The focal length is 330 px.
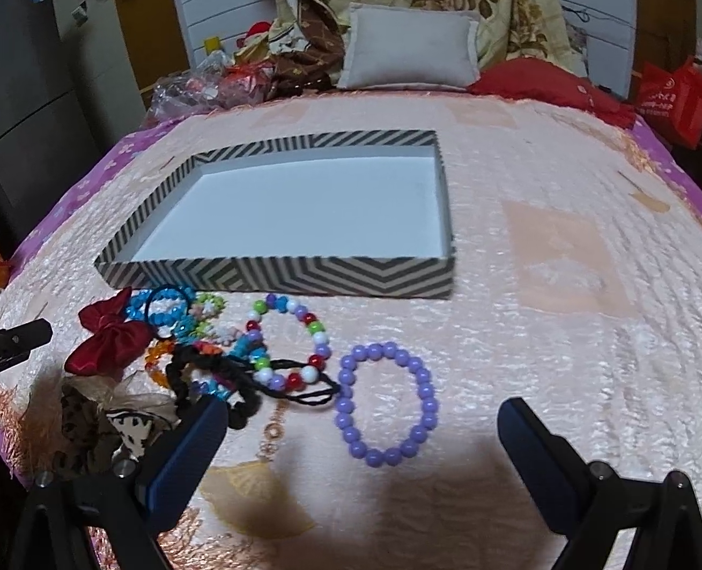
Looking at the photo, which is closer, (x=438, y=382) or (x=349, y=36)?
(x=438, y=382)

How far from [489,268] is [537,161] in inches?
9.28

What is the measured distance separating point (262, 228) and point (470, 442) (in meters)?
0.251

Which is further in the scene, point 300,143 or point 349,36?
point 349,36

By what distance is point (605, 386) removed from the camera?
0.152 metres

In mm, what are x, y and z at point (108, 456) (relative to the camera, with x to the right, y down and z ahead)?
(-154, 104, 142)

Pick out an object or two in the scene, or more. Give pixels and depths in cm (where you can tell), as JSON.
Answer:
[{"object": "purple bead bracelet", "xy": [385, 403]}, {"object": "striped box", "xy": [288, 272], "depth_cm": 21.8}]

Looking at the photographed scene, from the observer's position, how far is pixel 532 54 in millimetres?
719

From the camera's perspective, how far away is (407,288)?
21.4 centimetres

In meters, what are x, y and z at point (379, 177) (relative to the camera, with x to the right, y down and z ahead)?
(0.030, -0.116, 0.340)

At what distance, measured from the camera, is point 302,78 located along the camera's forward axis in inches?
32.59

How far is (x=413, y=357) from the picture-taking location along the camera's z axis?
7.39 inches

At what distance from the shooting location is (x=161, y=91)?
747 millimetres

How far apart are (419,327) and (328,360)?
6.1 cm

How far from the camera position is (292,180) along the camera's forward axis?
36.1 cm

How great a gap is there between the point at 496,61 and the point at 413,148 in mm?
807

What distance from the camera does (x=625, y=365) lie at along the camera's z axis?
158 millimetres

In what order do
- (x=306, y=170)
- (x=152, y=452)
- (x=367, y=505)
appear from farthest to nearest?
(x=306, y=170), (x=367, y=505), (x=152, y=452)
